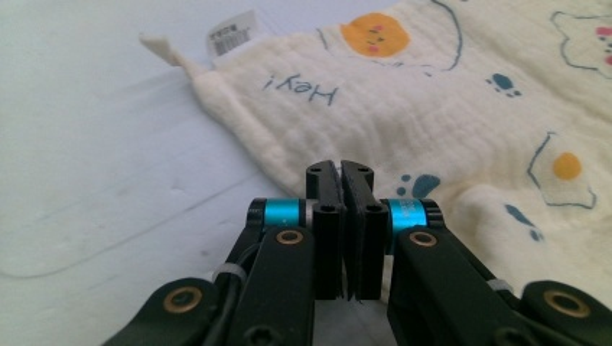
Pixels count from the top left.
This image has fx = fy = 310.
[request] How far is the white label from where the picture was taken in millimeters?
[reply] 165
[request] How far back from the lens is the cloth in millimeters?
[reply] 142
